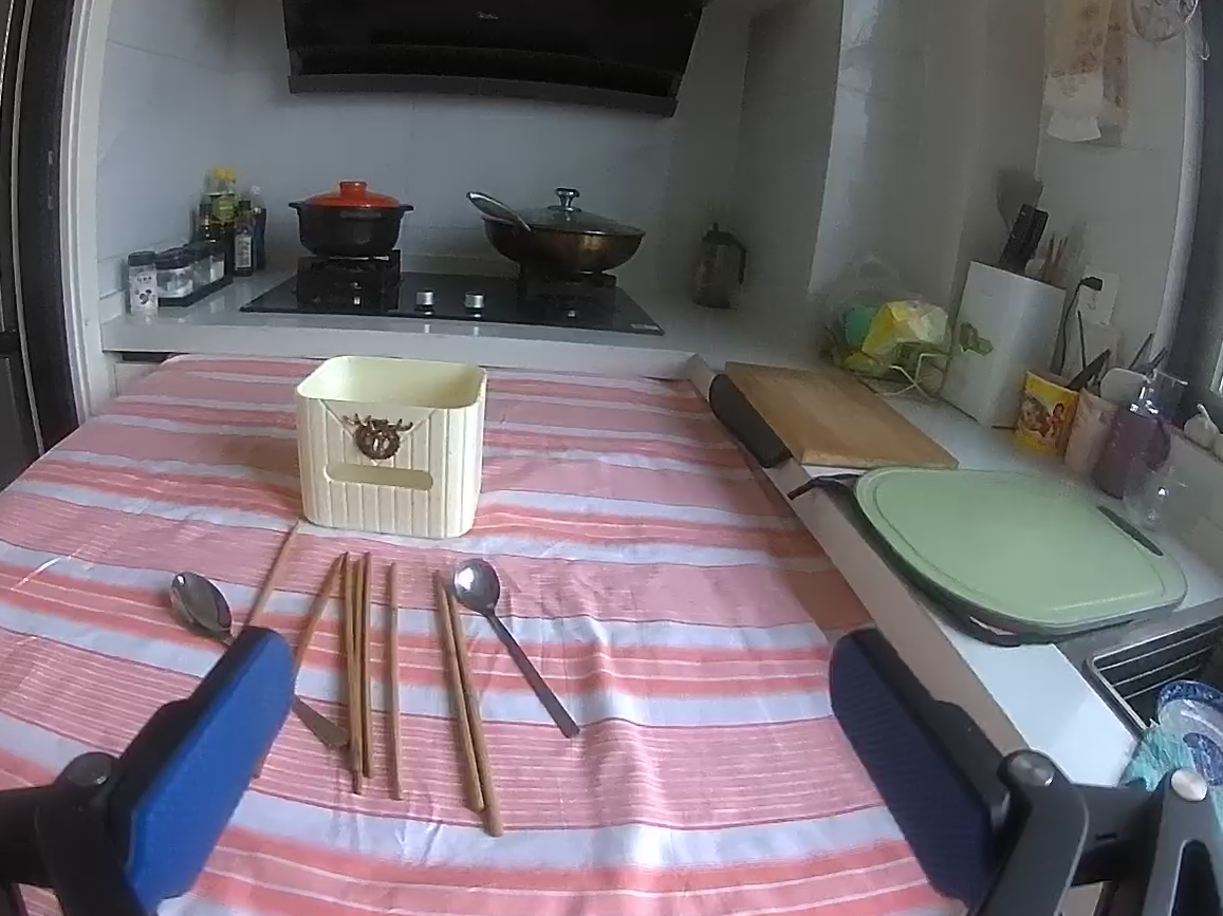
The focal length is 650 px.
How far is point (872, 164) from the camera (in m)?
0.989
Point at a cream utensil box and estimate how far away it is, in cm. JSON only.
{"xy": [391, 434], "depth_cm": 51.6}
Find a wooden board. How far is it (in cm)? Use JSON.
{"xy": [826, 415], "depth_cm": 74.1}
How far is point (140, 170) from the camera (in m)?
0.942
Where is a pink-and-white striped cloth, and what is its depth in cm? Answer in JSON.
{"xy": [703, 882], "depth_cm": 27.1}
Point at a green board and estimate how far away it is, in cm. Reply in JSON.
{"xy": [1025, 554], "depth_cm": 47.3}
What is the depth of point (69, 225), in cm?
76.6
